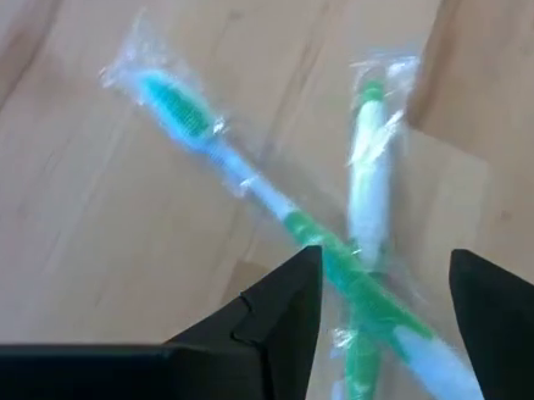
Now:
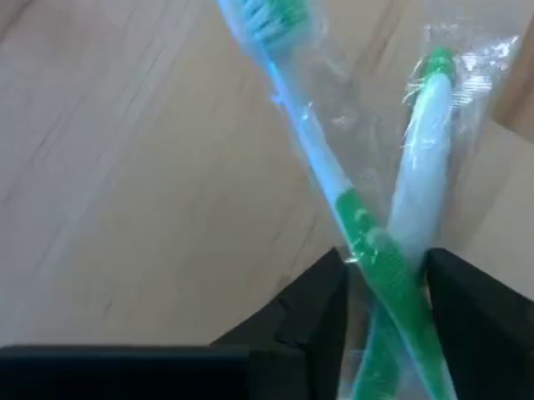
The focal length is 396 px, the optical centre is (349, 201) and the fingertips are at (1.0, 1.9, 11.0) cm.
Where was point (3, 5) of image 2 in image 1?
[5, 73]
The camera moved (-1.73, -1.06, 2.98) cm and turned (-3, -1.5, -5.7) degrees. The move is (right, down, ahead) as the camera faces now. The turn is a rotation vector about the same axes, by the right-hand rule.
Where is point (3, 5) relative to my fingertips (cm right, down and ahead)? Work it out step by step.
Same point in image 1: (5, 73)
Lens distortion: small
Corrected for the turn = (5, 73) rotated by (3, 1.5, 5.7) degrees = (31, 20)
Parallax in x = 31 - 3 = 28 px
Pixels from centre = 31 - 349 = -318 px
Depth = (focal length * move right - pixels from centre * move ahead) / parallax = (396 * (-1.73) - (-318) * 2.98) / 28 = (-685.08 - (-947.64)) / 28 = 262.56 / 28 = 9.4 cm
Right of the camera = (x - centre x) * depth / focal length = (3 - 349) * 9.4 / 396 = -8.2 cm
Down from the camera = (y - centre y) * depth / focal length = (5 - 201) * 9.4 / 396 = -4.7 cm
Offset = (right, down, depth) - fingertips = (-8.2, -4.7, 9.4) - (1.0, 1.9, 11.0) = (-9.2, -6.6, -1.6) cm
Between the fingers? no
